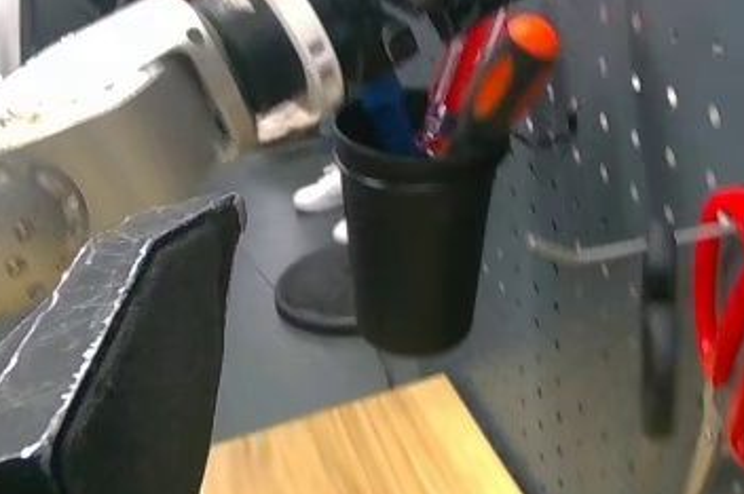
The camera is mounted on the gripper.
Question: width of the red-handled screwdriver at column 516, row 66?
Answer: 28 mm

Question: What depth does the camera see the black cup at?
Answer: Estimated at 373 mm.

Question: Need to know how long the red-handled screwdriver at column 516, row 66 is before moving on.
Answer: I make the red-handled screwdriver at column 516, row 66 about 68 mm.

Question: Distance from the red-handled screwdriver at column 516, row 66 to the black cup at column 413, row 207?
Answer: Just about 82 mm.

